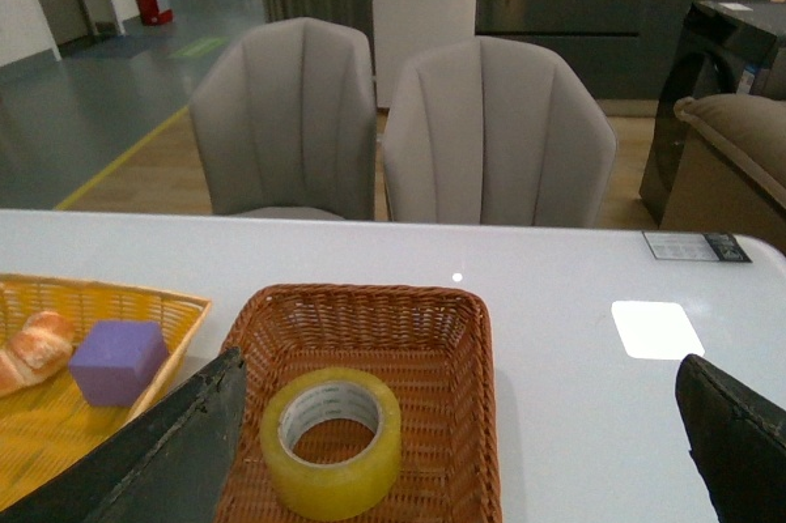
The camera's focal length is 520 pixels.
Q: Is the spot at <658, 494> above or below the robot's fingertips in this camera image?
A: The spot at <658, 494> appears below the robot's fingertips in the camera image.
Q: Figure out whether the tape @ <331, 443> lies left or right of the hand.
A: Confirmed: left.
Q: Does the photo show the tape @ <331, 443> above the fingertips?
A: No.
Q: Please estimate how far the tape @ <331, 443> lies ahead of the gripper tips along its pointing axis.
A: About 9.4 in along the axis.
